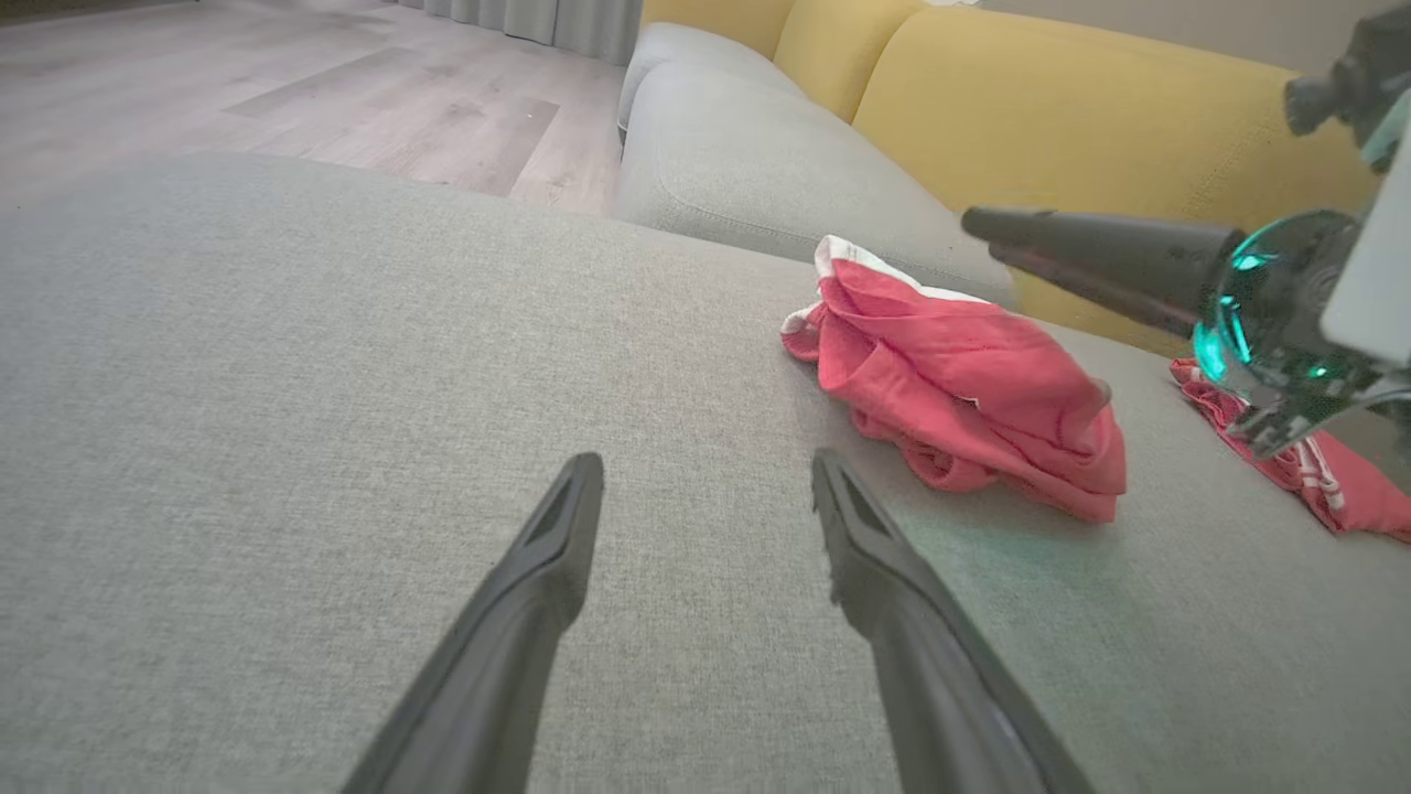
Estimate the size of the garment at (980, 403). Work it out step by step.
Real size ≈ 18.1 cm
Endpoints: (785, 319), (1126, 466)
Size in the image = √((1126 - 785)² + (466 - 319)²) = 371 px
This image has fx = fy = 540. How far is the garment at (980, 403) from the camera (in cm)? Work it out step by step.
Distance = focal length · real size / size in the image = 540 · 18.1 / 371 = 26.3 cm
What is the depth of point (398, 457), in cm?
19.7
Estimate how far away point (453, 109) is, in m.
1.74
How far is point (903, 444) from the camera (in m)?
0.27
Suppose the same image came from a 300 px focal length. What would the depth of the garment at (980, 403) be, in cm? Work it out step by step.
Distance = focal length · real size / size in the image = 300 · 18.1 / 371 = 14.6 cm
